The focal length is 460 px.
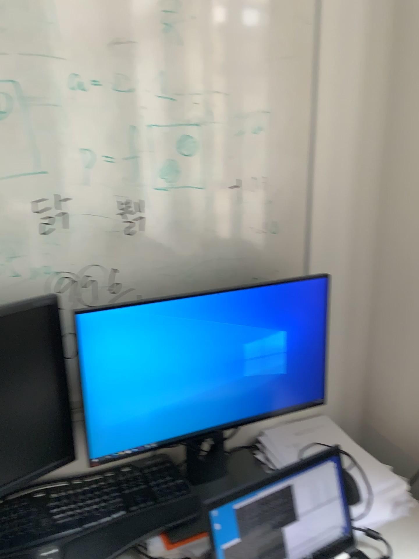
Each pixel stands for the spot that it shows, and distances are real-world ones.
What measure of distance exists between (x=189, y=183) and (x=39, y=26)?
0.41 metres

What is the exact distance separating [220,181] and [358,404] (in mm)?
860

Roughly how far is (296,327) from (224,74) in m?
0.58

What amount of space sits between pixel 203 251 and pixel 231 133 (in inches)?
10.9

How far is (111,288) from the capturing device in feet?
3.37

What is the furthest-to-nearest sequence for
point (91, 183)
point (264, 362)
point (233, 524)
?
point (264, 362), point (91, 183), point (233, 524)

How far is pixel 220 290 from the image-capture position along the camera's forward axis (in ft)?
3.64

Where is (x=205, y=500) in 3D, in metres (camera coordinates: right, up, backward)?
(-0.01, -0.52, -1.06)

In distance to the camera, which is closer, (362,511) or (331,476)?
(331,476)

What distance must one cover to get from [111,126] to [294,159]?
45 centimetres

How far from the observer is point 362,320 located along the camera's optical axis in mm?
1383

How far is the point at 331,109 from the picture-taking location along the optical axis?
1159 mm

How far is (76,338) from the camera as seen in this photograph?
97 centimetres

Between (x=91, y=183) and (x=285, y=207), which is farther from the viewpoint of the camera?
(x=285, y=207)

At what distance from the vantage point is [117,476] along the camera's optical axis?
110cm

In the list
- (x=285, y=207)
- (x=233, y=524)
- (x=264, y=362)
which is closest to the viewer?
(x=233, y=524)

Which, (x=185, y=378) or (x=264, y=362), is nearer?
(x=185, y=378)

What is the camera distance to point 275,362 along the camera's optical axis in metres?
1.05

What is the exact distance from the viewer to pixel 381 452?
1.41 metres

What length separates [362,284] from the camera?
135 cm

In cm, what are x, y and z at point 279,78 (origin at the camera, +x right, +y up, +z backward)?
(16, 45, -107)

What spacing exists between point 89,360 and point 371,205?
87 cm

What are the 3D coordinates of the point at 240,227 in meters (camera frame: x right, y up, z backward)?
(0.08, 0.11, -1.12)
